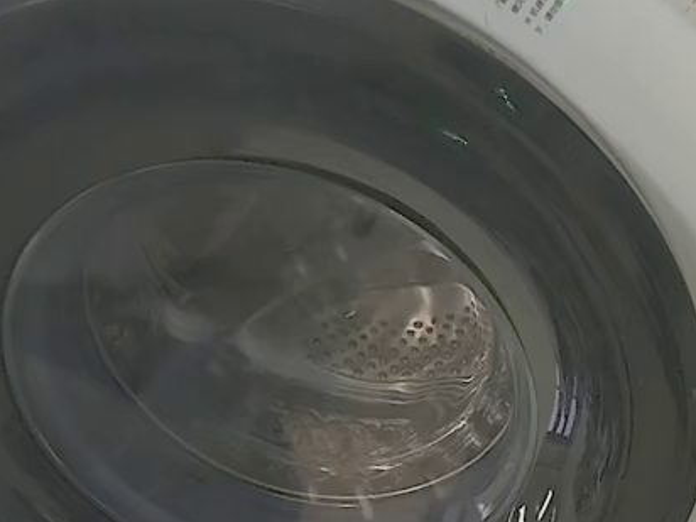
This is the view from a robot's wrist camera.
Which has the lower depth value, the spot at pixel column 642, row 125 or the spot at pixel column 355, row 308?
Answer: The spot at pixel column 642, row 125 is nearer the lens.
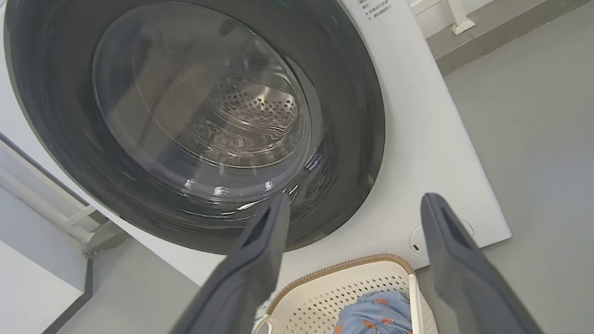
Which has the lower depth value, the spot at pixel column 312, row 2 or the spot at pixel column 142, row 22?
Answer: The spot at pixel column 312, row 2 is nearer the lens.
